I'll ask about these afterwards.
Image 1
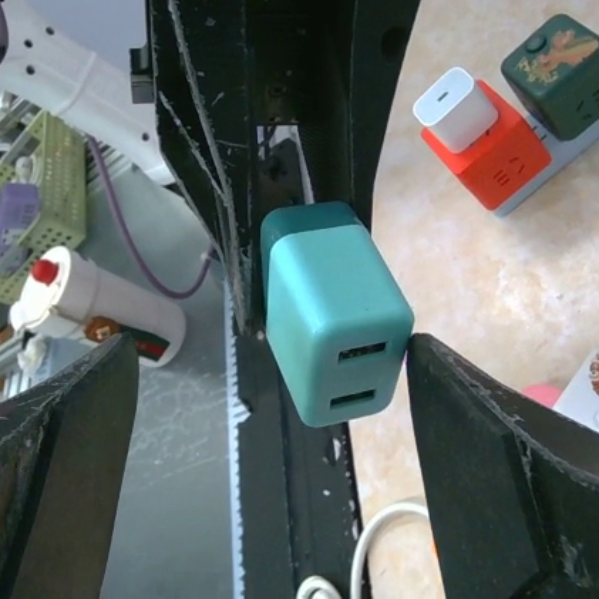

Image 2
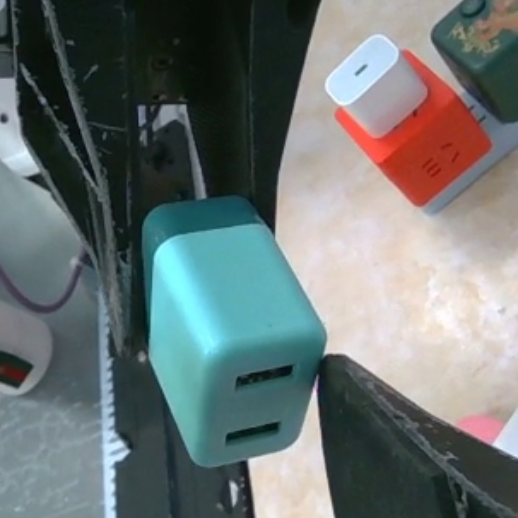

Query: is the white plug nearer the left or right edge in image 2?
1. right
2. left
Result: 1. right
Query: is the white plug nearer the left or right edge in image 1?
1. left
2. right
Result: 2. right
